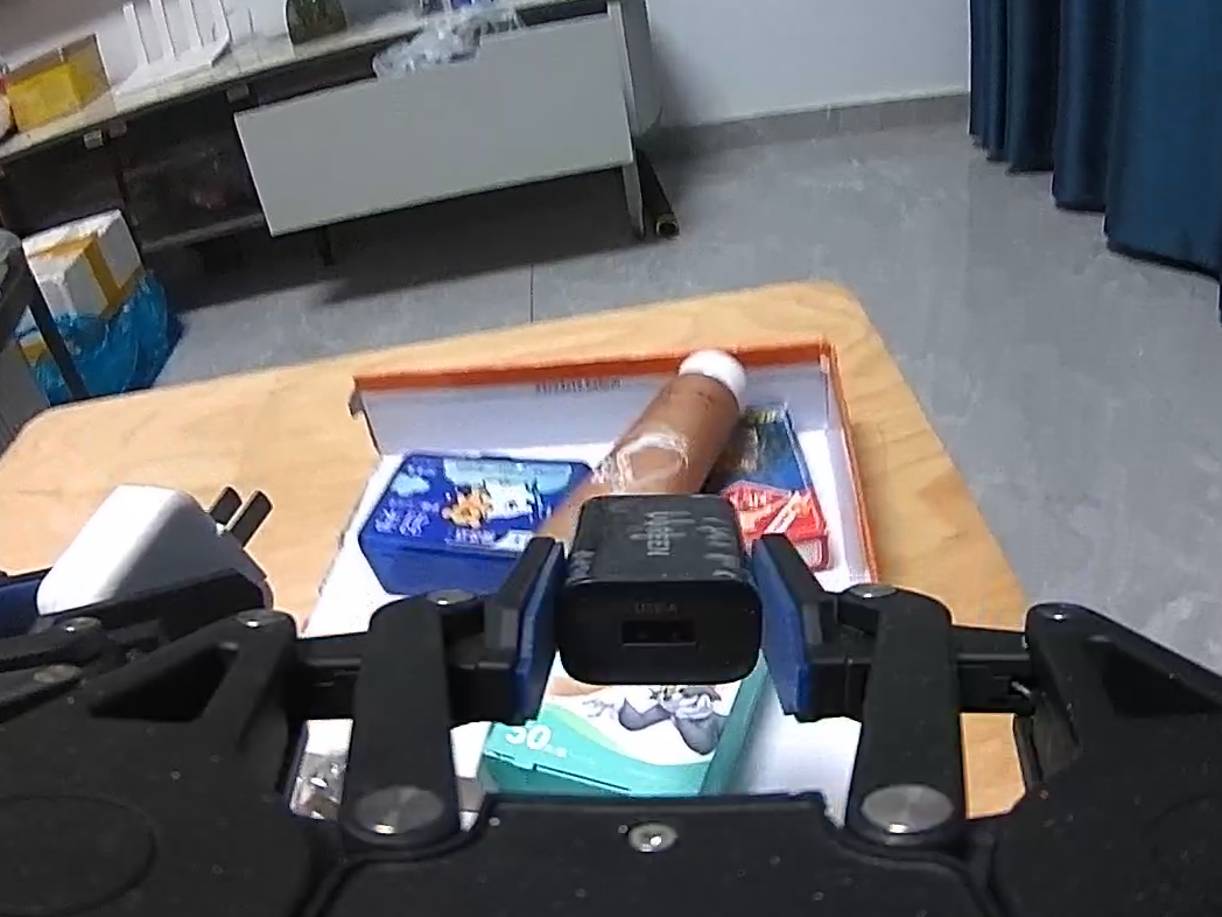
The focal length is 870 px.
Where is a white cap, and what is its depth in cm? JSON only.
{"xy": [714, 371], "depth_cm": 36.3}
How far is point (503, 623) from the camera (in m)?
0.10
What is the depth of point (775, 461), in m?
0.35
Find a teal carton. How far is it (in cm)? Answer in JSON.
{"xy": [637, 734], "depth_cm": 23.8}
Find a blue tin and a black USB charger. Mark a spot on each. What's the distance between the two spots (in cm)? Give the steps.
Blue tin: at (473, 518), depth ≈ 32.9 cm
Black USB charger: at (657, 582), depth ≈ 11.4 cm
Difference in the image plane ≈ 7.8 cm
Depth difference = 32.9 − 11.4 = 21.5 cm
Straight-line distance = √(difference in the image plane² + depth difference²) = √(7.8² + 21.5²) = 22.9 cm
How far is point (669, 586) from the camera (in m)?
0.11
